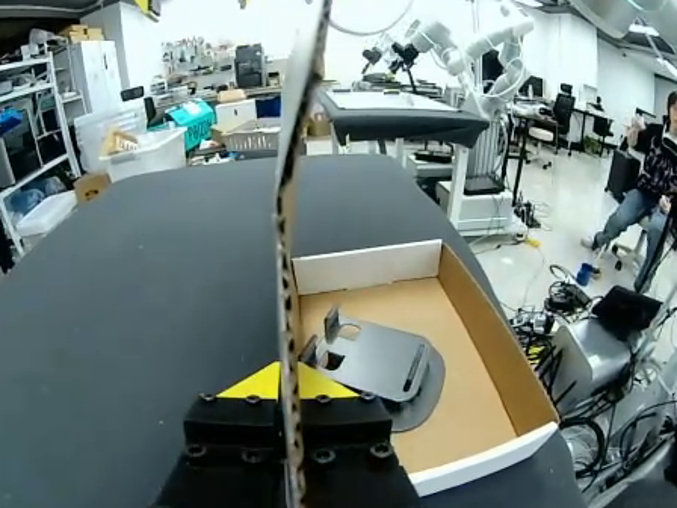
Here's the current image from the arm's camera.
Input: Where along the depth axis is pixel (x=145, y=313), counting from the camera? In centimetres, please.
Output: I'd estimate 25 centimetres.
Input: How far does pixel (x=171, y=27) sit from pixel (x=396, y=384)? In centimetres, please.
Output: That's roughly 562 centimetres.
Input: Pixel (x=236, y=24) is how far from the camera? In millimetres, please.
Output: Approximately 3728 millimetres.
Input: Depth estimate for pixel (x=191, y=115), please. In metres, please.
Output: 1.42 metres from the camera.
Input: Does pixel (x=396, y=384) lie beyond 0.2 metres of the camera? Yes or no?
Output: no
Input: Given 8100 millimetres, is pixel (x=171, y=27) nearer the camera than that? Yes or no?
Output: yes
